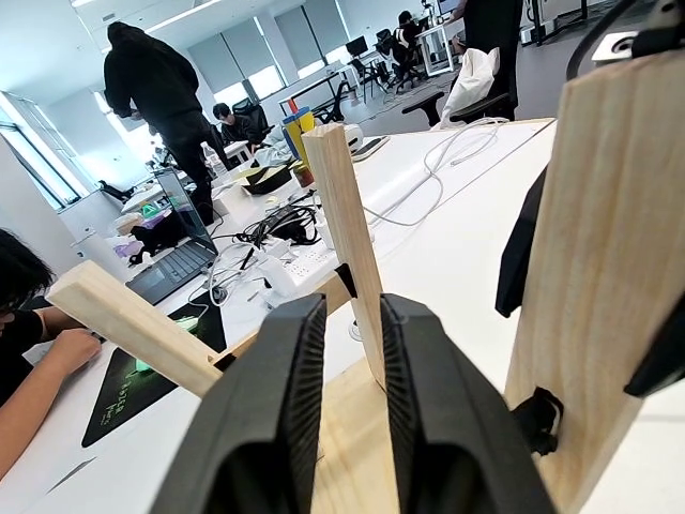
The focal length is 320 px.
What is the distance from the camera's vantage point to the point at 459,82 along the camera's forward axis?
1.335 metres

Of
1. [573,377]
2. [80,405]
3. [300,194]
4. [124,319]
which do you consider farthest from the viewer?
[300,194]

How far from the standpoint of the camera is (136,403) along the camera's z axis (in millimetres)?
495

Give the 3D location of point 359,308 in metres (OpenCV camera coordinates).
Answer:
(0.008, 0.022, 0.254)

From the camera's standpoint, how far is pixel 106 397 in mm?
545

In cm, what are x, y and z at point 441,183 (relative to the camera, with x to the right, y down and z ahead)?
(18.1, -19.1, 63.4)

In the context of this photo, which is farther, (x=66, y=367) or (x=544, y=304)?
(x=66, y=367)

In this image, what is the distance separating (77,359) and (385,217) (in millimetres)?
677

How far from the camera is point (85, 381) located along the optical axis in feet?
2.069

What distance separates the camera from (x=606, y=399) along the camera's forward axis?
3.71 inches

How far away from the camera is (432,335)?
0.241ft

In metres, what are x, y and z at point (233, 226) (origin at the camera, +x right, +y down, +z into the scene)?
(-0.377, -0.178, 1.055)

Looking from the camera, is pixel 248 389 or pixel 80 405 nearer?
pixel 248 389

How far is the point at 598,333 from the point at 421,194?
1.927ft

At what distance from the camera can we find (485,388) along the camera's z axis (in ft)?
0.203

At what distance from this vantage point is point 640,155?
0.068 meters

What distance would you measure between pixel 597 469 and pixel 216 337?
53.8cm

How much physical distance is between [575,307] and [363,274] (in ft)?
0.489

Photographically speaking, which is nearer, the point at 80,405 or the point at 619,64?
the point at 619,64

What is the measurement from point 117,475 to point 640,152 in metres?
0.536

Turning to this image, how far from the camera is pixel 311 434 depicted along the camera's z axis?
0.074 metres

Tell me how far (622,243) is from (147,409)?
0.568 meters

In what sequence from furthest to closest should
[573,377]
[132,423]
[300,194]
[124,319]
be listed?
[300,194] → [132,423] → [124,319] → [573,377]
